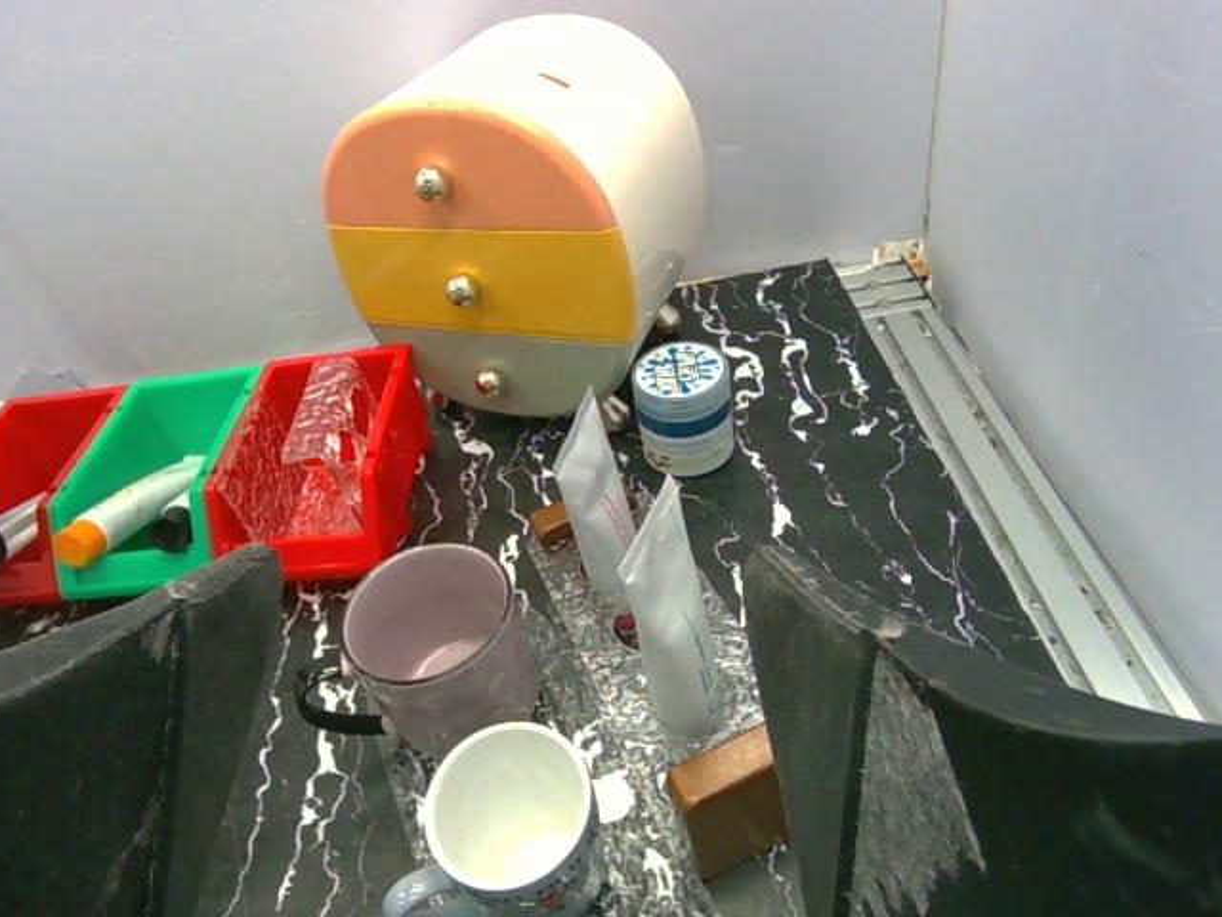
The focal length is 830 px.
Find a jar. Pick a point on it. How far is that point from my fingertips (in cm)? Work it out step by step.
Where the fingertips would meet: pixel (507, 565), depth ~ 14.9 cm
Jar: pixel (686, 405), depth ~ 52.9 cm
Forward = object depth - fingertip depth = 52.9 - 14.9 = 38.0 cm
Right of the fingertips ~ 9.4 cm
Down from the fingertips ~ -5.7 cm
Distance = sqrt(forward**2 + right**2 + down**2) = sqrt(38.0**2 + 9.4**2 + (-5.7)**2) = 39.6 cm
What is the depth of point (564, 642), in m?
0.487
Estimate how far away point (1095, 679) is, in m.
0.425
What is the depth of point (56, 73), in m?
0.640
